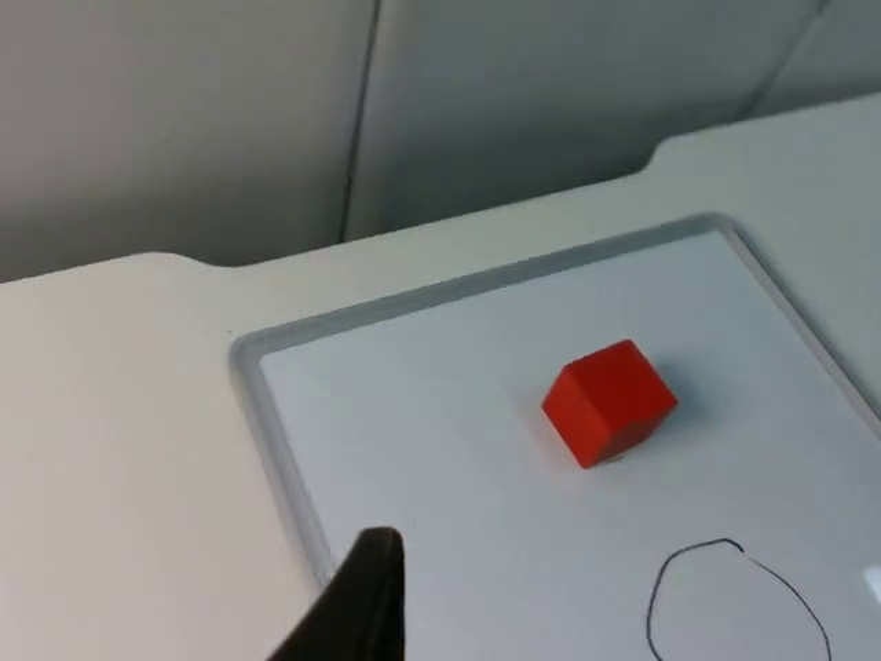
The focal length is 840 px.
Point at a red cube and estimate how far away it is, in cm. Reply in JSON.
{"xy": [607, 400], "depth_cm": 47.5}
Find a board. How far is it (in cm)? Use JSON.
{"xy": [723, 543], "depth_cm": 49.5}
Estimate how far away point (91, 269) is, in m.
0.53
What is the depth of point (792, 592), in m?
0.48
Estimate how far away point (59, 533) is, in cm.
43.4
